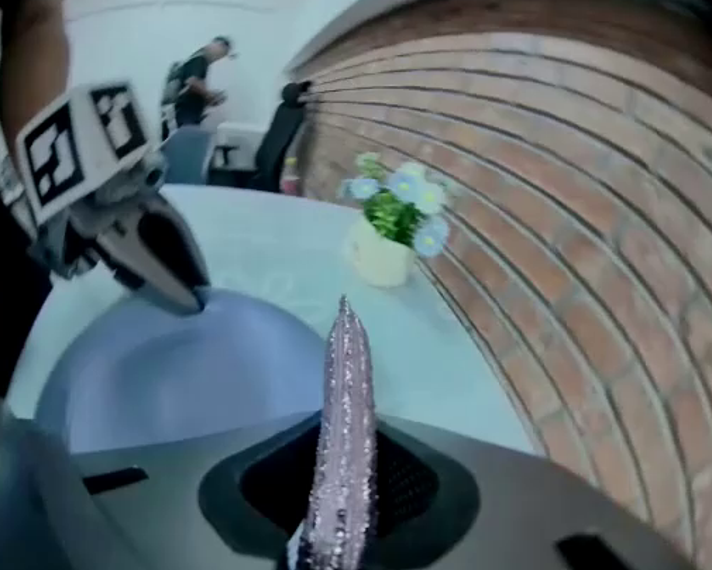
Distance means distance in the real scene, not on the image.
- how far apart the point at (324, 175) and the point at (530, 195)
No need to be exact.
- It's about 0.86 m.
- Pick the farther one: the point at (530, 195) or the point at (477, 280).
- The point at (477, 280) is further away.
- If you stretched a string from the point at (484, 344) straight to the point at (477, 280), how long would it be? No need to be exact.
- Looks like 0.11 m.
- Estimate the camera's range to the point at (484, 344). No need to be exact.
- It's about 0.32 m away.
